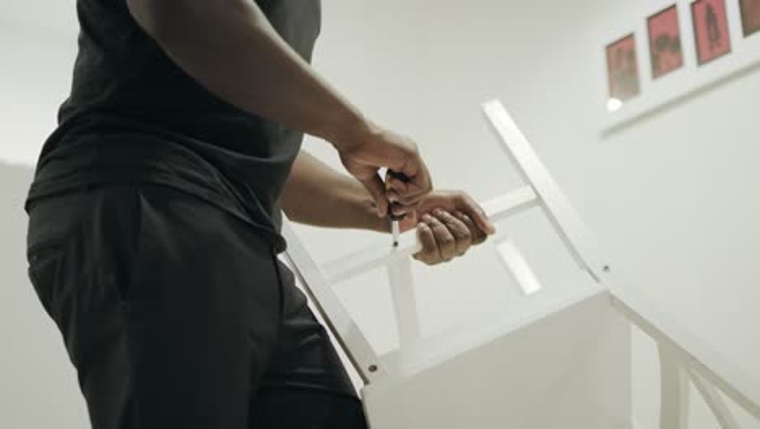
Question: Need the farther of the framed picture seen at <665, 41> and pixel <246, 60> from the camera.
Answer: The framed picture seen at <665, 41>

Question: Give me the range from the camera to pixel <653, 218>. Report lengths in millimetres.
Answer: 3904 mm

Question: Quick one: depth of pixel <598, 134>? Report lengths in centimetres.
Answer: 421.1 cm

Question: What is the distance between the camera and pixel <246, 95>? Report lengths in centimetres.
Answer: 194.0 cm

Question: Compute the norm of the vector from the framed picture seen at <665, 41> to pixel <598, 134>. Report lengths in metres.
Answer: 0.391 m

